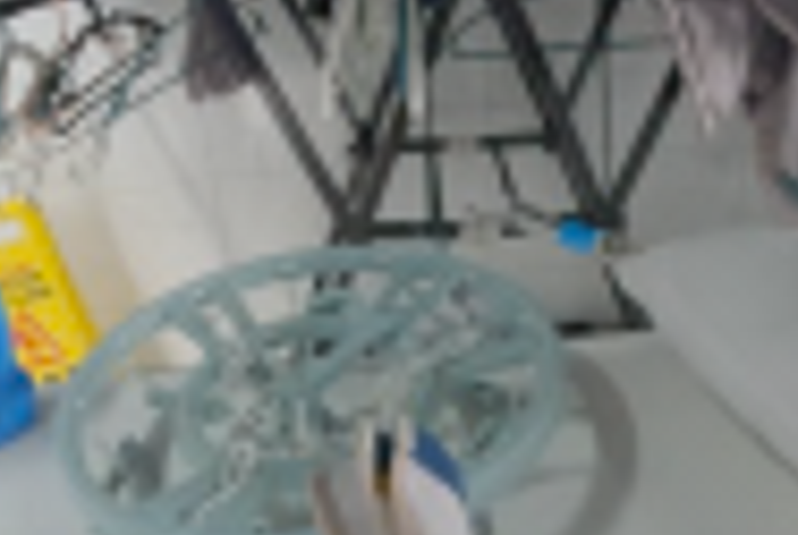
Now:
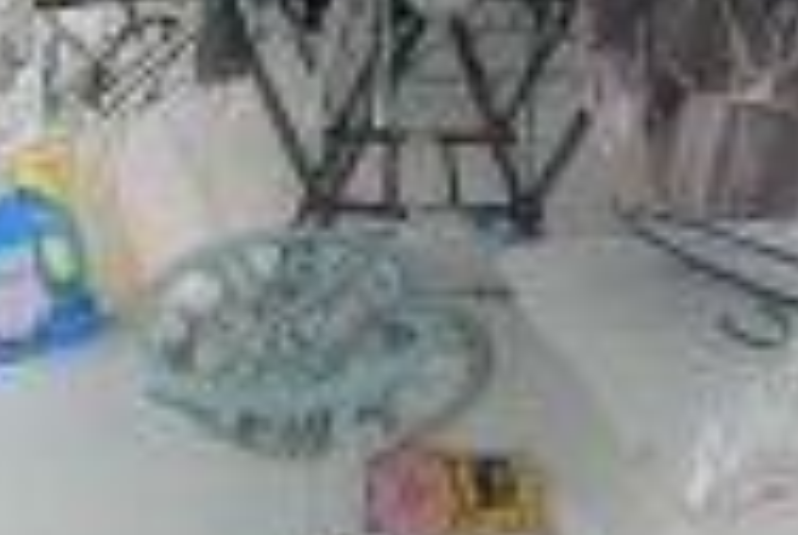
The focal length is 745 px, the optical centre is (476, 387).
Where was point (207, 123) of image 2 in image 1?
[208, 143]
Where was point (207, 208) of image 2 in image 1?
[220, 244]
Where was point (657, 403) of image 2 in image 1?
out of view
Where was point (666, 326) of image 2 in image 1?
out of view
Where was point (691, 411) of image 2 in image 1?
out of view
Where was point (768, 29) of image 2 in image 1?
out of view
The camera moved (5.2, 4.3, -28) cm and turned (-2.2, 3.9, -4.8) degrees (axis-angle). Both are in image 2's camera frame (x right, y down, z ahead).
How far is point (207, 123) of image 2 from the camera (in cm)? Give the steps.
In image 1: (208, 143)
Lens distortion: too large to triangulate
Estimated depth ≈ 172.1 cm
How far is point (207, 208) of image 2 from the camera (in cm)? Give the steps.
In image 1: (220, 244)
Lens distortion: too large to triangulate
Estimated depth ≈ 186.7 cm
